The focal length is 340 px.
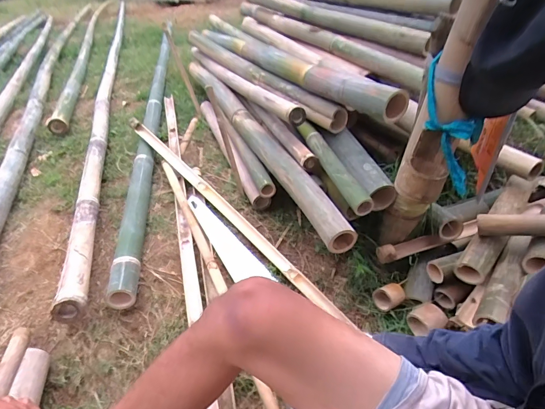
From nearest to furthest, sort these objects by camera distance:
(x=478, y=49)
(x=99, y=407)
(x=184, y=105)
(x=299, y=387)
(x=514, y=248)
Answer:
(x=299, y=387) < (x=478, y=49) < (x=99, y=407) < (x=514, y=248) < (x=184, y=105)

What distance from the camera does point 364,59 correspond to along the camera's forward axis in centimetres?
123.1

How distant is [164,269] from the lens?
36.52 inches

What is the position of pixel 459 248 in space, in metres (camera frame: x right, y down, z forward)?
(0.514, 0.121, 0.931)

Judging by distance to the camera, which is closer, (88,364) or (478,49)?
(478,49)

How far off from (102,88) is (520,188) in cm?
203.9

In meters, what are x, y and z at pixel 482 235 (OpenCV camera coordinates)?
(0.505, 0.074, 0.816)

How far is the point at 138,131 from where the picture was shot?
4.497 feet

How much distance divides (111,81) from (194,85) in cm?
56.0

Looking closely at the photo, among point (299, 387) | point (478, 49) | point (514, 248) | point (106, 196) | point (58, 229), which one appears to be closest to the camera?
point (299, 387)

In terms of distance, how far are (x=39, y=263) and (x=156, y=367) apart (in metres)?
0.694

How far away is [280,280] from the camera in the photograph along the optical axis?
893 millimetres

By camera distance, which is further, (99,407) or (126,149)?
(126,149)

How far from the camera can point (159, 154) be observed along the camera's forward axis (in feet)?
4.141

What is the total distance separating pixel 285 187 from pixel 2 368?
0.730 m

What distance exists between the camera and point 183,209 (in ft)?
3.425

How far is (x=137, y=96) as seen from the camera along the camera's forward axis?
1.917 meters

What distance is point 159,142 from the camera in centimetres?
128.5

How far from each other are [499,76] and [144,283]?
2.878 feet

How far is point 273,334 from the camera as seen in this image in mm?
415

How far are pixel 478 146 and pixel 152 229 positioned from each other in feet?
2.963

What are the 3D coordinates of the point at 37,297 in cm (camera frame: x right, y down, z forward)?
(-60.4, 23.9, 87.1)
